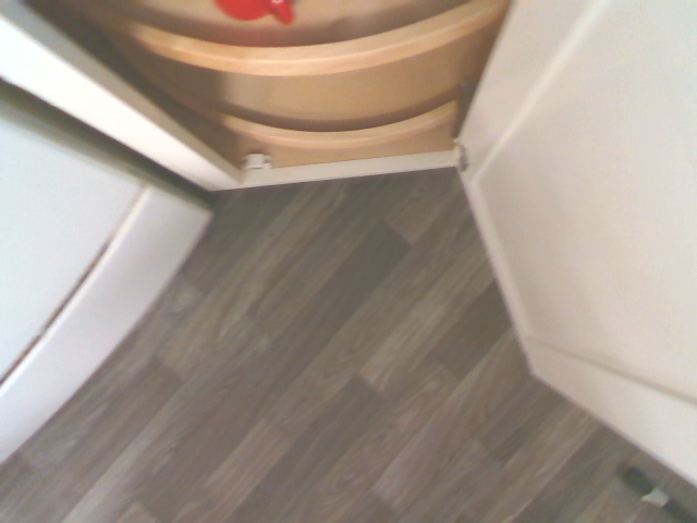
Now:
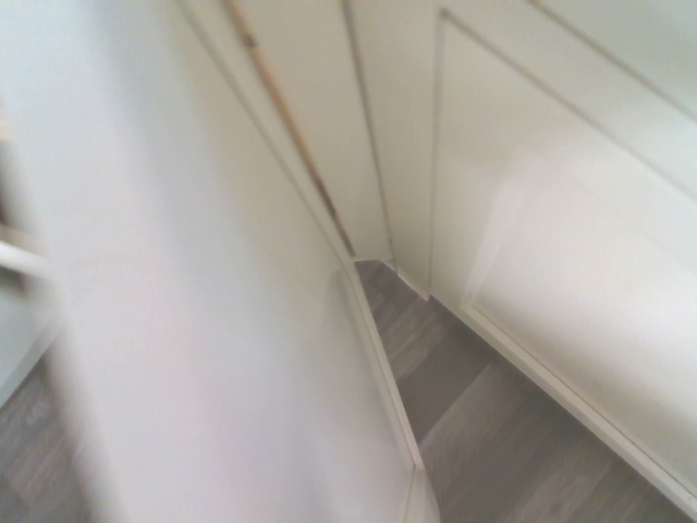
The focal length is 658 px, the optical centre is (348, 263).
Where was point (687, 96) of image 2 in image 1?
out of view
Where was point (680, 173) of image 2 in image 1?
out of view
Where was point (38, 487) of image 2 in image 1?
[190, 363]
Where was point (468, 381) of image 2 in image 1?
hidden
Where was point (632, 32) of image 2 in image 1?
out of view
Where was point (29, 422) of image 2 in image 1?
[177, 309]
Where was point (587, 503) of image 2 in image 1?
hidden
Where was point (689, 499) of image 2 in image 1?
out of view
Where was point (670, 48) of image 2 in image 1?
out of view
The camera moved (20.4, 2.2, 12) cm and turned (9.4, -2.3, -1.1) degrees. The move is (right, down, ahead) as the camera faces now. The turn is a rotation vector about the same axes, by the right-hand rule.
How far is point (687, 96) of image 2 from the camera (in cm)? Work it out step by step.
Match in image 1: out of view, so can't triangulate
Depth by eye: about 19.2 cm
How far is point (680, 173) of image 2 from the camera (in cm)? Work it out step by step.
Match in image 1: out of view, so can't triangulate
Depth by eye: about 22.7 cm
